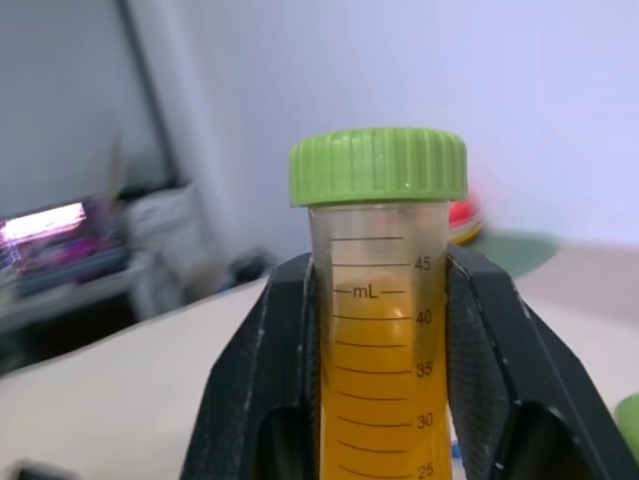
* **range to the surface at <478, 345>:** 7.1cm
* **depth gap the surface at <471, 216> vs the surface at <412, 443>:** 67.9cm
* **the surface at <325, 155> camera depth:** 7.7cm
